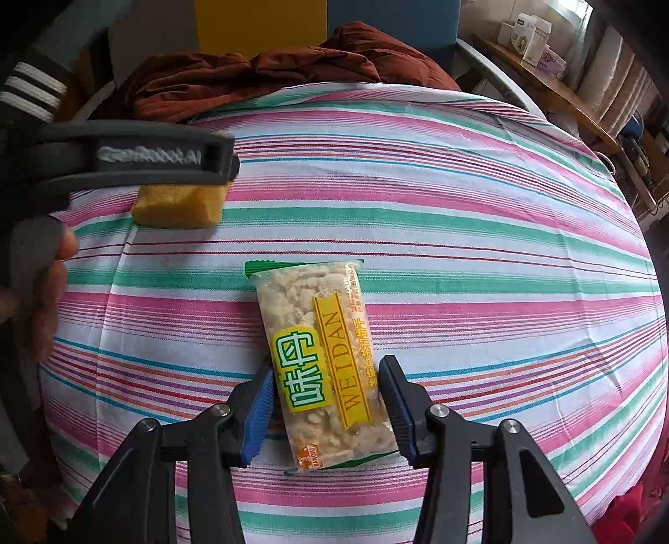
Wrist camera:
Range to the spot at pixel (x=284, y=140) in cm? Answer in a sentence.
The z-distance from the camera to the spot at pixel (x=284, y=140) is 18 cm.
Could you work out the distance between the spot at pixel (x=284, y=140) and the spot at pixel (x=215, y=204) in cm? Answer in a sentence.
The spot at pixel (x=215, y=204) lies at a distance from the spot at pixel (x=284, y=140) of about 9 cm.
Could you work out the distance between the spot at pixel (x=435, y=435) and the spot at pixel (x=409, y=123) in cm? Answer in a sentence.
The segment joining the spot at pixel (x=435, y=435) and the spot at pixel (x=409, y=123) has a length of 24 cm.
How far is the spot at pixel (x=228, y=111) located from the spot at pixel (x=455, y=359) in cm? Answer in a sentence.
A string stretched from the spot at pixel (x=228, y=111) to the spot at pixel (x=455, y=359) would measure 29 cm.
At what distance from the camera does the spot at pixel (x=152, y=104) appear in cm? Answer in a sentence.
Along the camera's viewing axis, the spot at pixel (x=152, y=104) is 15 cm out.
